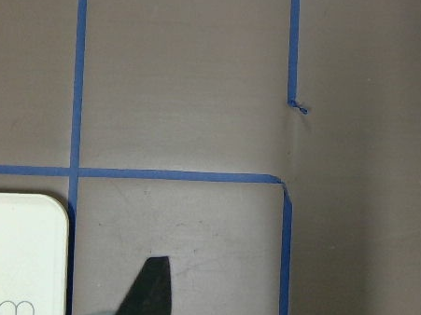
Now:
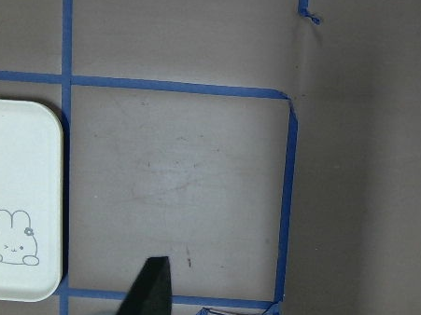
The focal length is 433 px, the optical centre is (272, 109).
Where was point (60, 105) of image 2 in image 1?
[67, 196]
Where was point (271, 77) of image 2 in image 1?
[265, 163]
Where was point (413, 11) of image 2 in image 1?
[393, 98]
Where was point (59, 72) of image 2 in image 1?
[67, 165]
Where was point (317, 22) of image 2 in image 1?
[305, 112]
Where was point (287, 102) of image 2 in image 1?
[281, 186]
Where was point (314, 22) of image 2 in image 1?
[302, 112]
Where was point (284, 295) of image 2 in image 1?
out of view
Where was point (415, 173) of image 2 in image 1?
[408, 251]
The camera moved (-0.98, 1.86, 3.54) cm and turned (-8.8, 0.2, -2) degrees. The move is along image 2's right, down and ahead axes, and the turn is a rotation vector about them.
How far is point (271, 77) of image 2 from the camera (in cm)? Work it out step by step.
Match in image 1: (265, 163)
Lens distortion: small
Corrected for the turn = (265, 163) rotated by (8.8, -0.2, 2) degrees = (263, 96)
Parallax in y = 96 - 77 = 19 px
Pixels from centre = 96 - 109 = -13 px
Depth = (focal length * move down - pixels from centre * move ahead) / parallax = (433 * 1.86 - (-13) * 3.54) / 19 = (805.38 - (-46.02)) / 19 = 851.4 / 19 = 44.8 cm
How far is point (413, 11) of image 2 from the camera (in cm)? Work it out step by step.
Match in image 1: (393, 98)
Lens distortion: small
Corrected for the turn = (393, 98) rotated by (8.8, -0.2, 2) degrees = (395, 35)
Parallax in y = 35 - 11 = 24 px
Pixels from centre = 35 - 109 = -74 px
Depth = (focal length * move down - pixels from centre * move ahead) / parallax = (433 * 1.86 - (-74) * 3.54) / 24 = (805.38 - (-261.96)) / 24 = 1067.34 / 24 = 44.5 cm
